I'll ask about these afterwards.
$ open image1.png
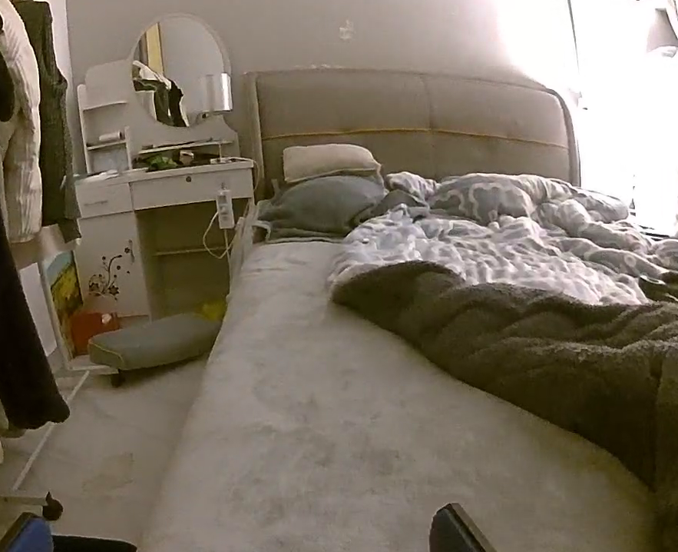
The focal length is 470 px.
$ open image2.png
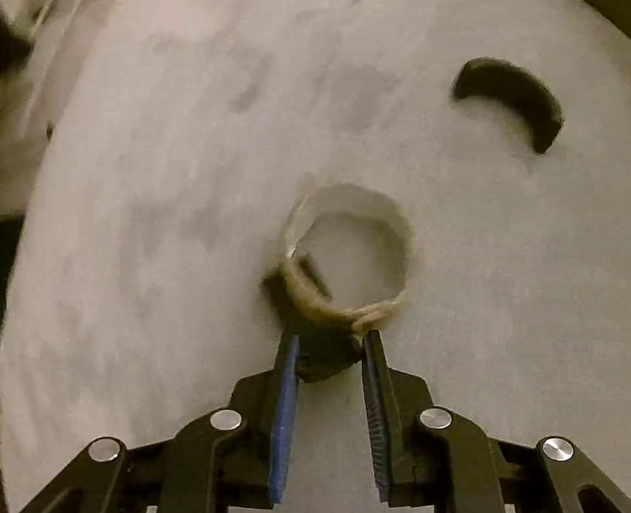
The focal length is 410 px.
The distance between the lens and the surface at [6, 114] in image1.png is 2.3ft.
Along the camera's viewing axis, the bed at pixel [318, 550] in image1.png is 1.0ft out.
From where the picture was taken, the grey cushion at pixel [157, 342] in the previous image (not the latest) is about 5.0ft away.
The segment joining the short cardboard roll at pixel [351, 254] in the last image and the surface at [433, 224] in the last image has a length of 0.1ft.
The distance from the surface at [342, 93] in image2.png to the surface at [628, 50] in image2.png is 0.6ft.
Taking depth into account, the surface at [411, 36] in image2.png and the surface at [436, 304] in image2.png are 0.5ft apart.
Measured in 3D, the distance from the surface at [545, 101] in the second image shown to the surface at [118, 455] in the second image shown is 0.6ft.
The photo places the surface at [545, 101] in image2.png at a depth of 0.5ft.
